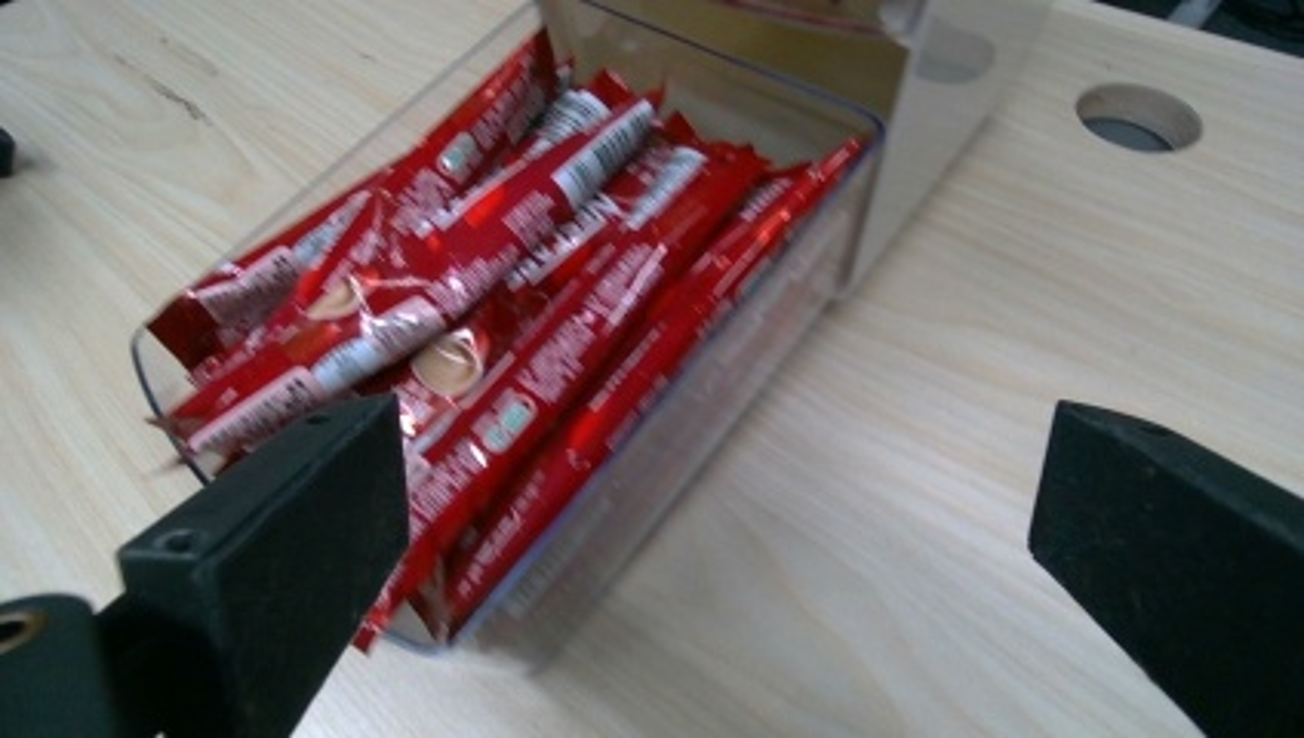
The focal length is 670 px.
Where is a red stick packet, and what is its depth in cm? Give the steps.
Pixel: (699, 299)
Endpoints: (621, 362), (659, 394)
Apparent size = √((659 − 621)² + (394 − 362)²) = 50 px
Real size ≈ 1.1 cm
Distance = focal length × real size / apparent size = 670 × 1.1 / 50 = 14.7 cm
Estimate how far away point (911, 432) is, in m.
0.210
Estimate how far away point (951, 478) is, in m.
0.200
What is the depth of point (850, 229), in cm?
19.1
